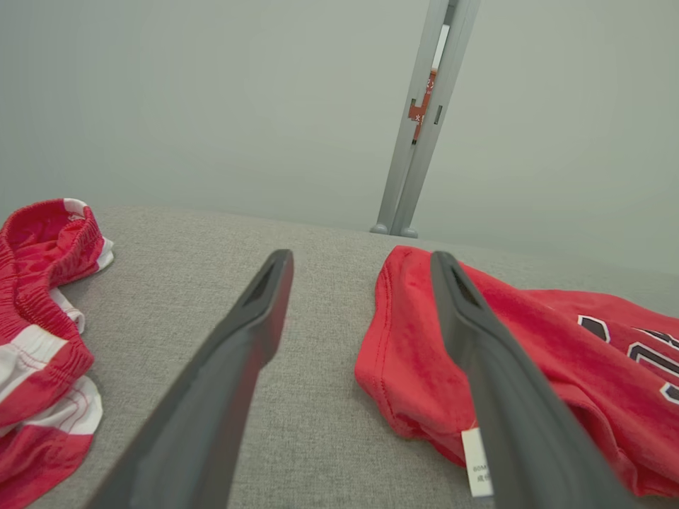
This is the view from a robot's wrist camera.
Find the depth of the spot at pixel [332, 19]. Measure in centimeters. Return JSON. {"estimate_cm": 55.0}
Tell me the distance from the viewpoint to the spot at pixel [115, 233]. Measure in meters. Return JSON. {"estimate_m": 0.342}
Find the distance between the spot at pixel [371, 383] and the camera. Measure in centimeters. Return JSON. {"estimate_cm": 20.4}
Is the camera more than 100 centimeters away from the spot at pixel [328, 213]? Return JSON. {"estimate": false}
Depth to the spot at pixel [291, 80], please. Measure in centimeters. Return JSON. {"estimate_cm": 59.7}
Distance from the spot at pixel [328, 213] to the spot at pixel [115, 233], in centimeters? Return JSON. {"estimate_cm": 44.5}
